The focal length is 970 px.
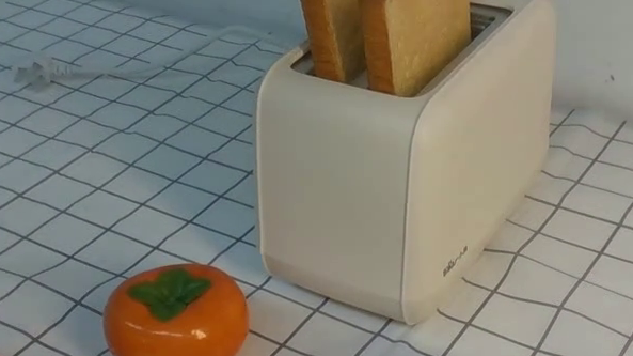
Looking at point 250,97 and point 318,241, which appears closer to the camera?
point 318,241

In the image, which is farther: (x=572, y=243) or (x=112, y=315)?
(x=572, y=243)

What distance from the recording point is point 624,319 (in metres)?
0.630

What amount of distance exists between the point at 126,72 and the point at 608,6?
46.7 cm

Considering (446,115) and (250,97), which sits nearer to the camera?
(446,115)

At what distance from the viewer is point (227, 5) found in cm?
106.5

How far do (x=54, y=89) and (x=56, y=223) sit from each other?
0.245 m

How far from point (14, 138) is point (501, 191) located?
460mm

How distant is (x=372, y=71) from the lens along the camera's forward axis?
56.5cm

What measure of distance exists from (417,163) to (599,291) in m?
0.203

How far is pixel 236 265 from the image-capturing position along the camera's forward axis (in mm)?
696

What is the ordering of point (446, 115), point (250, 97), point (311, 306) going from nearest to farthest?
point (446, 115)
point (311, 306)
point (250, 97)

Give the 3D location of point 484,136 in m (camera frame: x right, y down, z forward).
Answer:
(0.102, -0.025, 0.593)

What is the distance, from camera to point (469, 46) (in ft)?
1.986

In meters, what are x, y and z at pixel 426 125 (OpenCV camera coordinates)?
(0.059, -0.028, 0.525)

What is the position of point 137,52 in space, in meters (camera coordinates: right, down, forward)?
(-0.188, -0.131, 1.024)

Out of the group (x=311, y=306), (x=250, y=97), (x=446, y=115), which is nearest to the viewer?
(x=446, y=115)

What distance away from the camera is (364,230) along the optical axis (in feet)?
1.882

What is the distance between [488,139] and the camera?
59.9 cm

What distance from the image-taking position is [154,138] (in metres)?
0.863

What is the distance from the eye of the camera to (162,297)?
1.845 ft

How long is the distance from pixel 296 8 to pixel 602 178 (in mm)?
384

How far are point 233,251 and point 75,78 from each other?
36.4 centimetres
